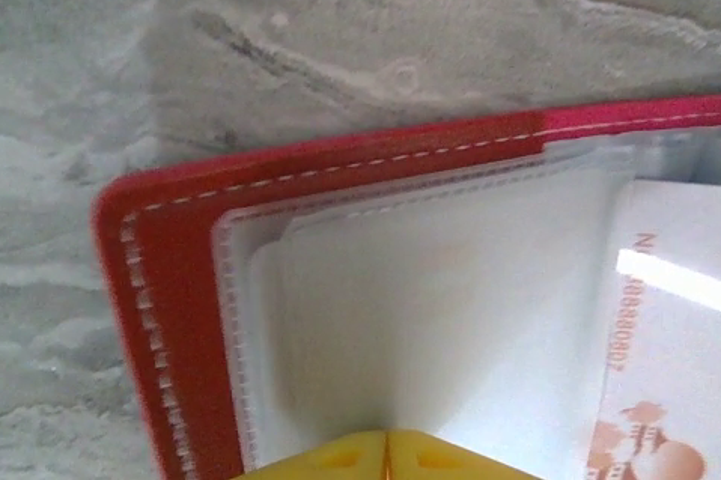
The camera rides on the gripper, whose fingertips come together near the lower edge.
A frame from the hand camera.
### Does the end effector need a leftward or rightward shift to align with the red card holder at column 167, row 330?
Confirmed: left.

